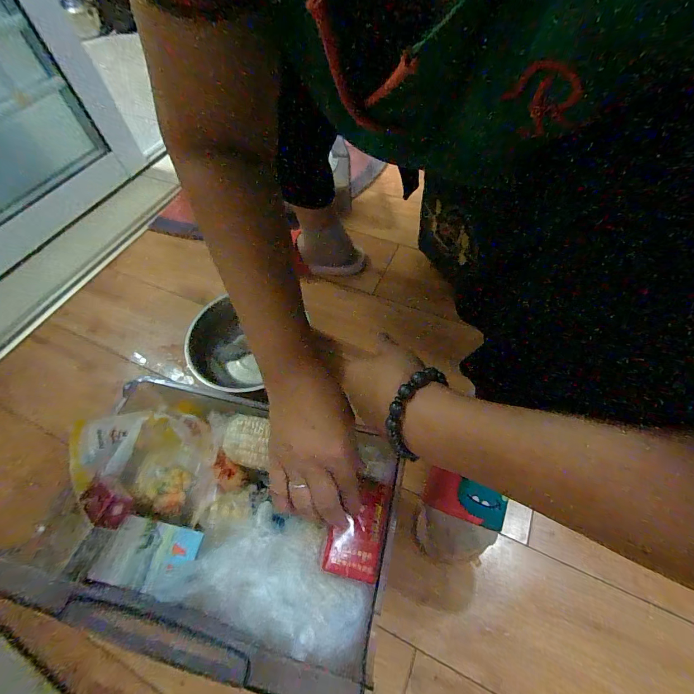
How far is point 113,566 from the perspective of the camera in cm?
30.5

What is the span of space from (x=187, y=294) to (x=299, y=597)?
60.9 centimetres

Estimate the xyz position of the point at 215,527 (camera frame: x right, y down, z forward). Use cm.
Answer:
(-12.7, 17.4, 32.4)

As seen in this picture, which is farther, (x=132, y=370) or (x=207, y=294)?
(x=207, y=294)

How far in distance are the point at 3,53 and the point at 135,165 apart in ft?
0.94

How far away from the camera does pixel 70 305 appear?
2.294ft

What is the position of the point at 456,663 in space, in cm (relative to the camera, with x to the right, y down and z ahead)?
(12.8, 36.9, 39.3)

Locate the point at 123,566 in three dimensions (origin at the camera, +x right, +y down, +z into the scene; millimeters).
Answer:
(-202, 199, 305)

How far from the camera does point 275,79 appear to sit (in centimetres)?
42.7

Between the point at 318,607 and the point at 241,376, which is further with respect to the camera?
the point at 241,376

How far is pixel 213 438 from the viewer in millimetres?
374

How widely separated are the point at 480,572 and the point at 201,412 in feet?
1.36

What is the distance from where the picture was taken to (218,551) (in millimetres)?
296

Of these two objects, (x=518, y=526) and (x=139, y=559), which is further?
(x=518, y=526)

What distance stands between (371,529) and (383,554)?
0.073ft

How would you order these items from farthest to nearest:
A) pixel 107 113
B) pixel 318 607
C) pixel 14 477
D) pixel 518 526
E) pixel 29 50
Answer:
pixel 107 113 → pixel 29 50 → pixel 14 477 → pixel 518 526 → pixel 318 607

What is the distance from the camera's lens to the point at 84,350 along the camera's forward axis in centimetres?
64.7

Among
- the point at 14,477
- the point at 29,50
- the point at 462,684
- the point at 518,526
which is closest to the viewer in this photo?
the point at 462,684

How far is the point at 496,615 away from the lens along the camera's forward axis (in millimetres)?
417

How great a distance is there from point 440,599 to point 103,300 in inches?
32.12

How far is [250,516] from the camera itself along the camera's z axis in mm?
339

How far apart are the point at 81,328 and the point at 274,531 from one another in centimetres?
62.1

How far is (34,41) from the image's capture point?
0.66 m
